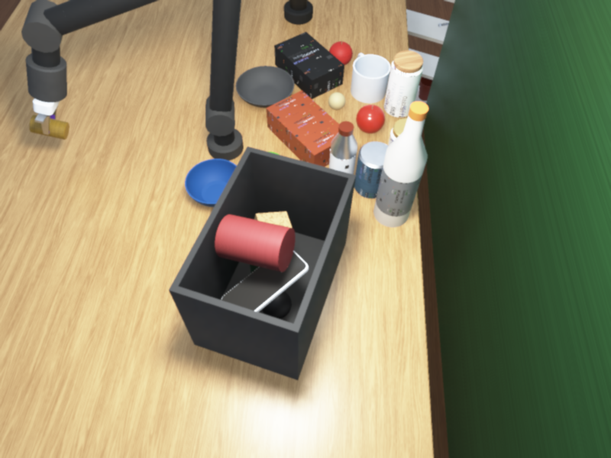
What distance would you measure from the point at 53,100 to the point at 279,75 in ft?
1.786

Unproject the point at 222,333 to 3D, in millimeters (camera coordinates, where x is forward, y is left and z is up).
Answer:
(812, 134, -170)

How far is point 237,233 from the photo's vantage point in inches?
31.61

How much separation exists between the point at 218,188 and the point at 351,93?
443 mm

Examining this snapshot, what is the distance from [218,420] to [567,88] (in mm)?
928

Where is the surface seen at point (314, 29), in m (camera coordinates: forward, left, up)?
(1.441, -0.025, 0.572)

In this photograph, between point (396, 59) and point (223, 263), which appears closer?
point (223, 263)

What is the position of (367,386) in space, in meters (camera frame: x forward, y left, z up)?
(0.877, -0.109, -0.275)

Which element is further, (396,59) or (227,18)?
(396,59)

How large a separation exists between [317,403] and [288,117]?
24.77 inches

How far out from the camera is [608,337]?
0.821 m

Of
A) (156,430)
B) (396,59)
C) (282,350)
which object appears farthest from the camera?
(396,59)

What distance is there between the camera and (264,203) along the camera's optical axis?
100.0 cm

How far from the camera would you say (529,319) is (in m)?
1.126

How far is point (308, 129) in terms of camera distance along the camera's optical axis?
3.720 feet

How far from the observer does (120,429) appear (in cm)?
83.3

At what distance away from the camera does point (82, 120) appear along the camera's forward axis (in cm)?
122.7

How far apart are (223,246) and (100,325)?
31.5 cm

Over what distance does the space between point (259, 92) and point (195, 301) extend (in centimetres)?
71.4

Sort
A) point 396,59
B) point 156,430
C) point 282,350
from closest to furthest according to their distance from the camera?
point 282,350, point 156,430, point 396,59

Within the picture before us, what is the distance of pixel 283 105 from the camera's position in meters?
1.175

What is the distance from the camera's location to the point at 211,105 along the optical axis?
3.442ft
